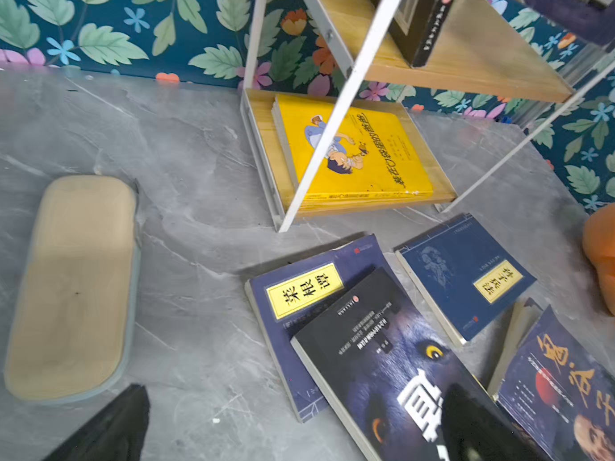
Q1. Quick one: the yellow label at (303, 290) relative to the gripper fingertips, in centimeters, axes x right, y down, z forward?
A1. (0.8, 0.8, 22.4)

